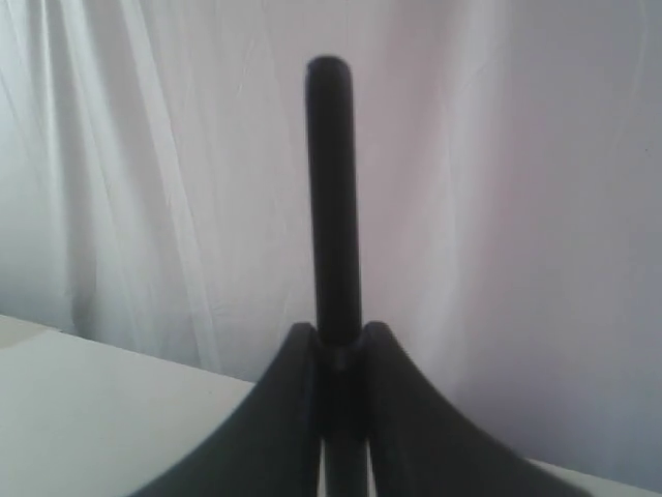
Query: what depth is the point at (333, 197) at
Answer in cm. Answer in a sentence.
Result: It's about 9.6 cm away.
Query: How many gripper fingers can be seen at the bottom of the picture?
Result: Two
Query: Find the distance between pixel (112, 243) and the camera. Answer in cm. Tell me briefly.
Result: Around 121.3 cm.
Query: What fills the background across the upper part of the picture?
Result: A whitish hanging cloth or curtain
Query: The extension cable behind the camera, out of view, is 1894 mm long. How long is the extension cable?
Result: 1894 mm
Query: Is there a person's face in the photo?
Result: No
